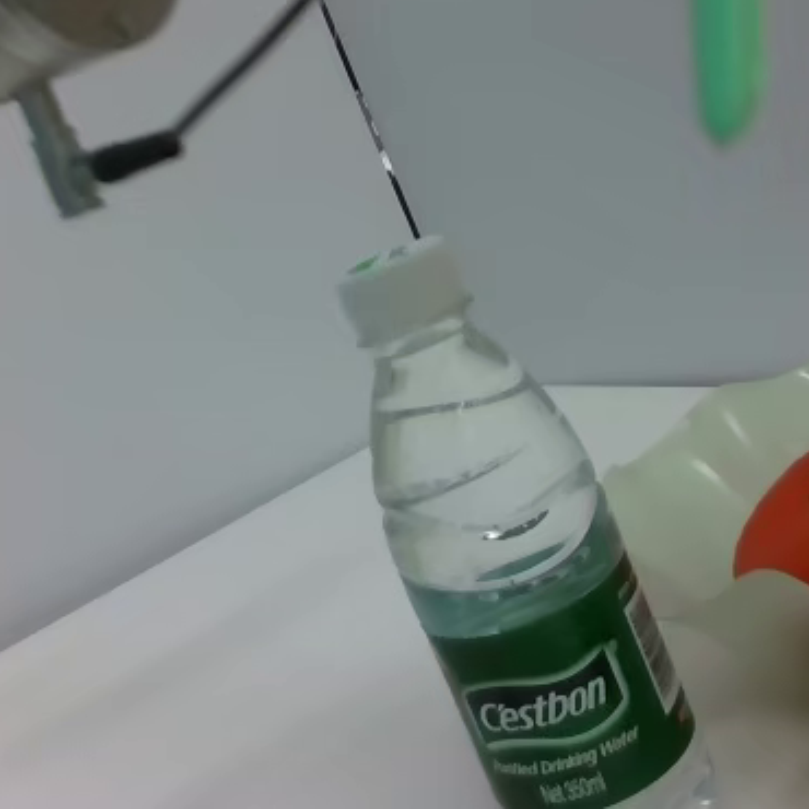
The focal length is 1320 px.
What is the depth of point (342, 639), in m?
0.596
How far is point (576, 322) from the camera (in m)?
0.823
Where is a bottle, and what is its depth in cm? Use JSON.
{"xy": [512, 615], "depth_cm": 33.3}
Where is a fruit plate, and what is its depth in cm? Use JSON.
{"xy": [742, 444], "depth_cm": 50.8}
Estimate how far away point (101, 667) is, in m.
0.685
